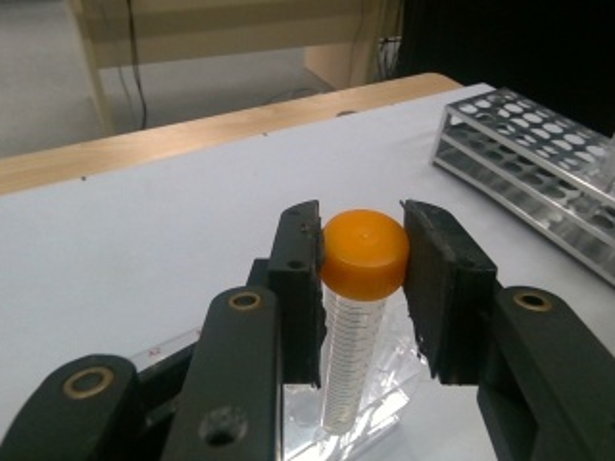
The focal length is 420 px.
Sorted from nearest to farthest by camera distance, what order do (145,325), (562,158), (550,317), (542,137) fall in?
1. (550,317)
2. (145,325)
3. (562,158)
4. (542,137)

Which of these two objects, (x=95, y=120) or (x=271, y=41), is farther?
(x=95, y=120)

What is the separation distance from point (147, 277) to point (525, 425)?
1.000ft

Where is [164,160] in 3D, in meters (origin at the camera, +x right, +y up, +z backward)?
(-0.150, 0.074, -0.442)

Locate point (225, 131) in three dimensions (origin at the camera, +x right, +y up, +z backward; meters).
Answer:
(-0.103, 0.125, -0.530)

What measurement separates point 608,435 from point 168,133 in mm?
530

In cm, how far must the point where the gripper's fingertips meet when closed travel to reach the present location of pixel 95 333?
24.5

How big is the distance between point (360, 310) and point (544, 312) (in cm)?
4.3

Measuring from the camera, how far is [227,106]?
1918mm

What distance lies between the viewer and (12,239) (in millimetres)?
344

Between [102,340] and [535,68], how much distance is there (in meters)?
1.13

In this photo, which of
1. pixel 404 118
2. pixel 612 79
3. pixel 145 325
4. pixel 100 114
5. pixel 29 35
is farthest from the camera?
pixel 29 35

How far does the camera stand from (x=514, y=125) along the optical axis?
0.40 metres

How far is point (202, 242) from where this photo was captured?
1.170 ft

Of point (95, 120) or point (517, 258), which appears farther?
point (95, 120)

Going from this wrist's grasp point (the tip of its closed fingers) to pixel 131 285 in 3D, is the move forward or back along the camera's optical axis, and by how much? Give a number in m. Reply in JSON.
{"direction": "forward", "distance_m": 0.207}

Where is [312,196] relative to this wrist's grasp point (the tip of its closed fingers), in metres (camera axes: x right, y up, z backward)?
(-0.008, 0.035, -0.303)

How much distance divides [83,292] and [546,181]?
40.9cm

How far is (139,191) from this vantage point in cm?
40.2

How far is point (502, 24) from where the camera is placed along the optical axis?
108.6 cm

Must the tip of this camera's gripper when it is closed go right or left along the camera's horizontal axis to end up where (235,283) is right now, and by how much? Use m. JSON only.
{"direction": "left", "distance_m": 0.069}

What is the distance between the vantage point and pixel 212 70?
2.19 m

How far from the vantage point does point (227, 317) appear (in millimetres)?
68

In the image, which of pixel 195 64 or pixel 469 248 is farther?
pixel 195 64

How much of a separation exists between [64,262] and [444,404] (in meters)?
0.30

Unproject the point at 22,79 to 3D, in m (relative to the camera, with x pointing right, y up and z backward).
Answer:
(-1.380, 0.730, -2.041)

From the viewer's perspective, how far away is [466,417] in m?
0.26
